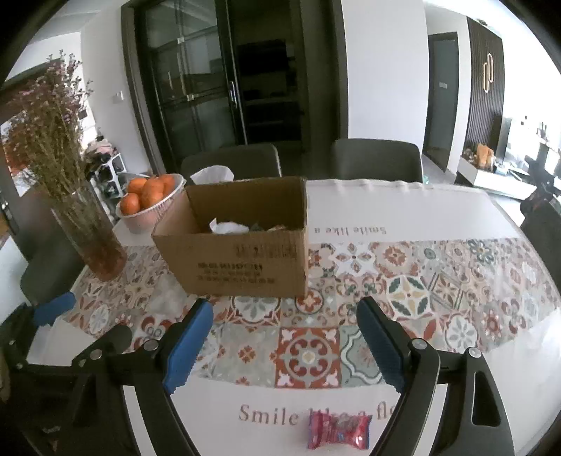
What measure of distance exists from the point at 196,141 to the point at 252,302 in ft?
5.174

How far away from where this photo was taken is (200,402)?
0.768 ft

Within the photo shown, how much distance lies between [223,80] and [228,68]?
0.099m

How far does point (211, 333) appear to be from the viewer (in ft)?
1.062

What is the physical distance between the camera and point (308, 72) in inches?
46.82

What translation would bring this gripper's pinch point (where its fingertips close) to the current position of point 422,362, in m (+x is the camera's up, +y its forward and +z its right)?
(-0.008, -0.071, 0.050)

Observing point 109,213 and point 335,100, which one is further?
point 109,213

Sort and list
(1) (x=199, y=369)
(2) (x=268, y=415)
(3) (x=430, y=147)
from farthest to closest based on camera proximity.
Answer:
(3) (x=430, y=147)
(1) (x=199, y=369)
(2) (x=268, y=415)

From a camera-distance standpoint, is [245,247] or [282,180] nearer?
[245,247]

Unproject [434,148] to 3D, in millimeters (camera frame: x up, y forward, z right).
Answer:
(1374, 2398, 2233)

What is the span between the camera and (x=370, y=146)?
2.199ft

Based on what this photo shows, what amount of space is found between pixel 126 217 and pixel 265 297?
476 millimetres

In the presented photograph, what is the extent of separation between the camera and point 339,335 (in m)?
0.303

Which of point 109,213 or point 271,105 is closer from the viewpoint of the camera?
point 271,105

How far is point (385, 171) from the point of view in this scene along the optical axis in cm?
68.0

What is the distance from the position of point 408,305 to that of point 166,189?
28.76 inches

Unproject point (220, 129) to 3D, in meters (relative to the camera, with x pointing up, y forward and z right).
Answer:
(0.843, 1.418, -0.477)

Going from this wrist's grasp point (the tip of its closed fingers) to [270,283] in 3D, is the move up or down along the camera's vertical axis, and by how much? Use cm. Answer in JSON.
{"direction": "down", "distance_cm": 2.8}

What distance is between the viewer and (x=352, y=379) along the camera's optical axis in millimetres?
248

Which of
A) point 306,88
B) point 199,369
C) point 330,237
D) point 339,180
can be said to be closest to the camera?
point 199,369

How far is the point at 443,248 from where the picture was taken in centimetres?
40.6

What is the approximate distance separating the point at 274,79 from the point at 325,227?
1351 mm

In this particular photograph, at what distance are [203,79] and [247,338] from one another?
163.9 cm

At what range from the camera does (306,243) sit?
0.950 ft

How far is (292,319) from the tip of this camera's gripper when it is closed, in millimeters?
224

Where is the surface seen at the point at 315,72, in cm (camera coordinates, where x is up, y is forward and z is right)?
(120.3, 118.5, 22.6)

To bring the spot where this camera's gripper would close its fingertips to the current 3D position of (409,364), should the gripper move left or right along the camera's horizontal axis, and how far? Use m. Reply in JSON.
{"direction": "right", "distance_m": 0.047}
